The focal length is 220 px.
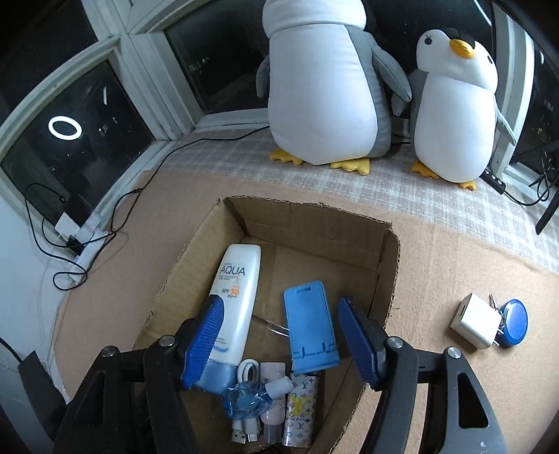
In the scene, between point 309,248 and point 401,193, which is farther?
point 401,193

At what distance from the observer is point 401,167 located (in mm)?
261

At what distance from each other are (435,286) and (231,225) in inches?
8.70

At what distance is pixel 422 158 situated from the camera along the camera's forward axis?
22.5cm

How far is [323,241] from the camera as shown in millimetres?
197

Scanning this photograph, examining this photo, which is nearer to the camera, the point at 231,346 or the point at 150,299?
the point at 231,346

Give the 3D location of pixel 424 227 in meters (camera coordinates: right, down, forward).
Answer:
(0.161, -0.017, 0.203)

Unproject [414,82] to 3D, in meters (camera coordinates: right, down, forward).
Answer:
(0.162, -0.194, 0.168)

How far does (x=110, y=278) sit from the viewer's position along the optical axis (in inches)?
11.19

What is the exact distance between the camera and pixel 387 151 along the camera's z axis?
28.4cm

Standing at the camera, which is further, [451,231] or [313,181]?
[313,181]

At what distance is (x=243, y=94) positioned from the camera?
39.9 centimetres

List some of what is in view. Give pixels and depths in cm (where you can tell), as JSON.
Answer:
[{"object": "blue flat holder", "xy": [311, 332], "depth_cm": 16.3}, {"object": "patterned lighter", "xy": [300, 412], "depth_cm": 12.9}, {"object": "blue round disc", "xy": [514, 321]}, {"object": "open cardboard box", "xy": [388, 265]}, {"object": "small clear blue bottle", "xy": [245, 402]}, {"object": "white charger cube", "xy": [475, 325]}]

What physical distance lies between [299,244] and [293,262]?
1.8 centimetres

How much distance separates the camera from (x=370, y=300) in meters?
0.174

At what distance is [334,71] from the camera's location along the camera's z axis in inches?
6.85

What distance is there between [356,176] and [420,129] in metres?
0.112

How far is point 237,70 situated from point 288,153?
10.02 inches
